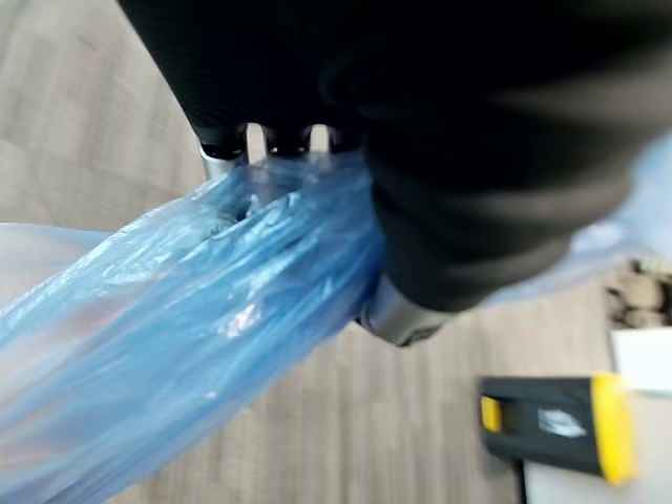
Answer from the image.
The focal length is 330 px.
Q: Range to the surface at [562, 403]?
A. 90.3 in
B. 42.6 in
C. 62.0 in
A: B
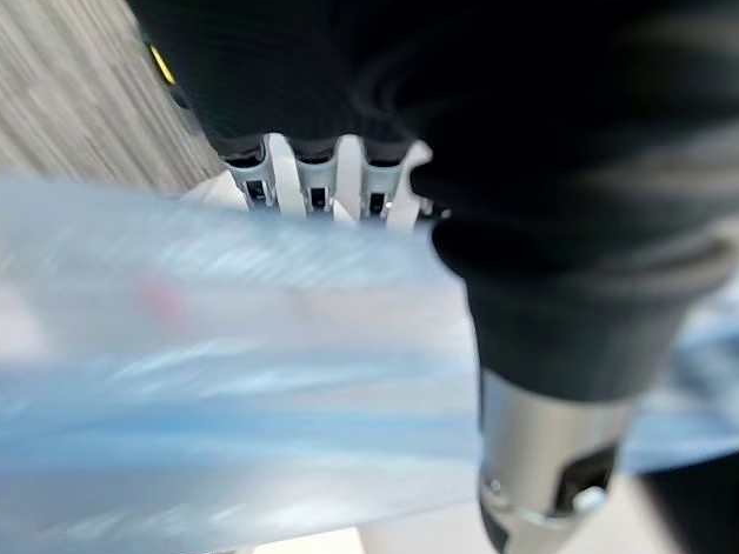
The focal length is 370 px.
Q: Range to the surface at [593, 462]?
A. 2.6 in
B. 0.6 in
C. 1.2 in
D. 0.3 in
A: A
